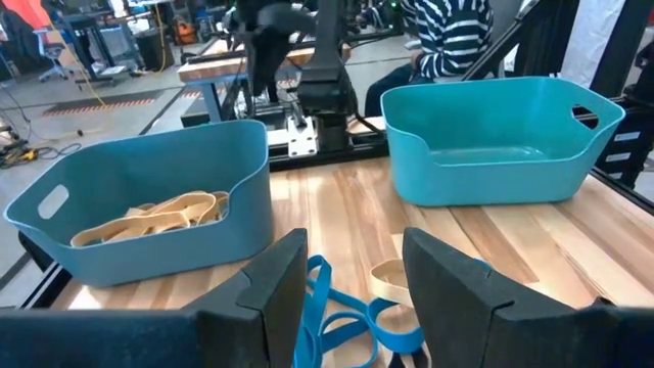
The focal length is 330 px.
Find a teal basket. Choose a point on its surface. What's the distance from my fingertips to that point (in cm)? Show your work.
Where the fingertips would meet: pixel (359, 245), depth ~ 11.0 cm
Teal basket: pixel (492, 144), depth ~ 55.8 cm
Ahead = object depth - fingertip depth = 55.8 - 11.0 = 44.8 cm
Right of the fingertips ~ 26.6 cm
Down from the fingertips ~ -9.1 cm
Total distance = sqrt(ahead**2 + right**2 + down**2) = sqrt(44.8**2 + 26.6**2 + (-9.1)**2) = 52.9 cm
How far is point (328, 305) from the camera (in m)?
0.340
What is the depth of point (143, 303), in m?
0.368
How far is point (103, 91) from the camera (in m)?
4.562
